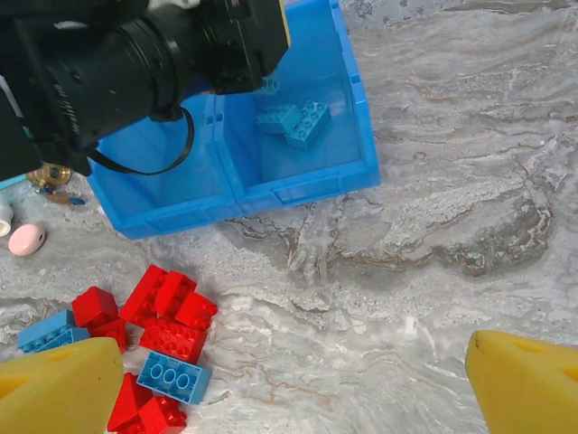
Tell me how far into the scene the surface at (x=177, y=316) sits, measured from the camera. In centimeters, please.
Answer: Approximately 35 centimeters
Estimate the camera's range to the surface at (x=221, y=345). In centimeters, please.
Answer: Approximately 36 centimeters
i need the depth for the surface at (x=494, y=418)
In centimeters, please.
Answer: Approximately 8 centimeters
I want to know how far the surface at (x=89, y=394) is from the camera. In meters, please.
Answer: Approximately 0.08 meters
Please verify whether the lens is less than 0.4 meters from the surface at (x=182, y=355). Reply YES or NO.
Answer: YES
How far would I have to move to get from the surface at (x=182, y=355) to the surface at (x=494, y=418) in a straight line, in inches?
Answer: Approximately 12 inches
